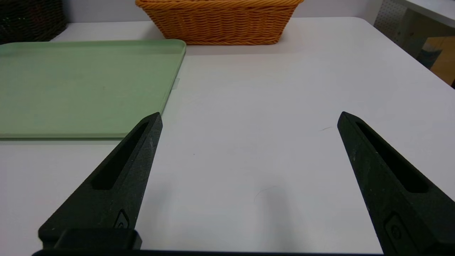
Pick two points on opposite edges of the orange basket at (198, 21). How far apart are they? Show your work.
Real size ≈ 24.1 cm
Edges: (154, 22), (287, 22)
Size in the image = 287 - 154 = 133 px
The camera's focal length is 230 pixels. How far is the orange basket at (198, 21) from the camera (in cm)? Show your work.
Depth = focal length × real size / size in the image = 230 × 24.1 / 133 = 41.7 cm
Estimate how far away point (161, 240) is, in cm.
18.1
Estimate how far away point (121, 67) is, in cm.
39.0
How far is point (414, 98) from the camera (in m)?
0.307
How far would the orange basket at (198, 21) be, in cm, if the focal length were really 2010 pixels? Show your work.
Depth = focal length × real size / size in the image = 2010 × 24.1 / 133 = 364.2 cm
